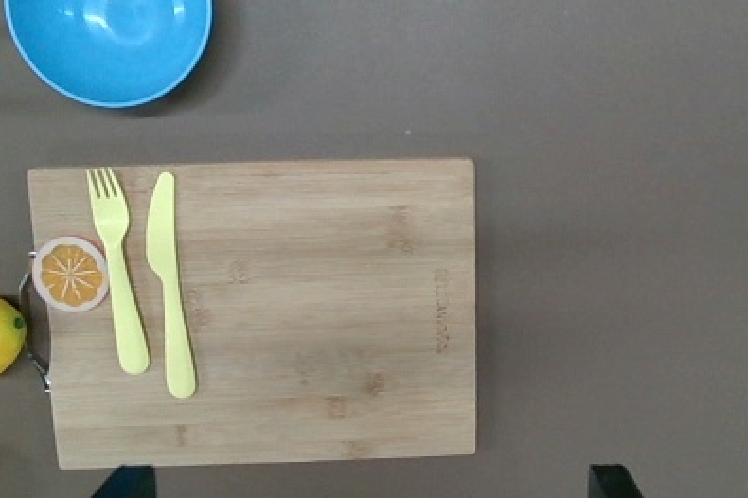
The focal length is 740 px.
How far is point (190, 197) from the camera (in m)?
0.545
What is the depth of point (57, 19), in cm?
51.0
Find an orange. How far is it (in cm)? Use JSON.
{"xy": [67, 267], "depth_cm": 54.6}
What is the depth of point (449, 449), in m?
0.584
